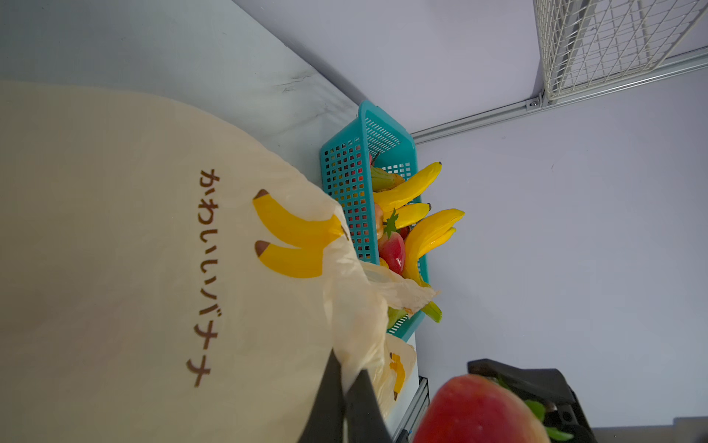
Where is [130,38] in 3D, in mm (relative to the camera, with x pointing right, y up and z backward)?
(-188, 145, -215)

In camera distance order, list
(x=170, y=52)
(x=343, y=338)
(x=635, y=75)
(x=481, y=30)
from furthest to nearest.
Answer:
(x=635, y=75)
(x=481, y=30)
(x=170, y=52)
(x=343, y=338)

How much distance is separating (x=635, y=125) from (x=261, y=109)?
809mm

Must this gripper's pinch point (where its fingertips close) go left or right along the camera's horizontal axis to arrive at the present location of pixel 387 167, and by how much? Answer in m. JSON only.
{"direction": "right", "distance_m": 0.092}

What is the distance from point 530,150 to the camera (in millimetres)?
670

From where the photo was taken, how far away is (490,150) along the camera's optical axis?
71.9 centimetres

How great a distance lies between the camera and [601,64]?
52.0 cm

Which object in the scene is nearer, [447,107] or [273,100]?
[273,100]

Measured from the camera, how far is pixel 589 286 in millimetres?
600

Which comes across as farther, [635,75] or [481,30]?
[635,75]

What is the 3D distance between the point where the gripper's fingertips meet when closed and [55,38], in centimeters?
28.2

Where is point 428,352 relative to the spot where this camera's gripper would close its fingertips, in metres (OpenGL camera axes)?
(0.257, -0.348, -0.702)

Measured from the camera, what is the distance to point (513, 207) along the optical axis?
0.687m

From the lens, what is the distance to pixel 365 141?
34.9cm

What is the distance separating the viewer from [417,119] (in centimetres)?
71.9

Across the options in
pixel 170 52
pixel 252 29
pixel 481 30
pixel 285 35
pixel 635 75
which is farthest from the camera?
pixel 635 75

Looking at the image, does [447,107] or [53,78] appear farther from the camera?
[447,107]

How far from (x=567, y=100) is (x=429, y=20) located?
470 millimetres

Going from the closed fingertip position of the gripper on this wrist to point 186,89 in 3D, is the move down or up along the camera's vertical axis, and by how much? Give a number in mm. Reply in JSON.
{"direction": "up", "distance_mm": 172}

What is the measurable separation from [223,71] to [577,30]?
54.0cm

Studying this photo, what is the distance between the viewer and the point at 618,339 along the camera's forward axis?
0.572 metres

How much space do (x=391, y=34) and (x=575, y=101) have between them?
53.1 centimetres

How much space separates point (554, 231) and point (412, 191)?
0.478m

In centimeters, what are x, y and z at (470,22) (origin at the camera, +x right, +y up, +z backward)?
(19.8, 29.5, -40.3)

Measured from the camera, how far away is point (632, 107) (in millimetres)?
571

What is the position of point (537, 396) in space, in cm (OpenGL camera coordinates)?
(13.0, -11.3, -17.0)

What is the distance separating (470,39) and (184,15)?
437 millimetres
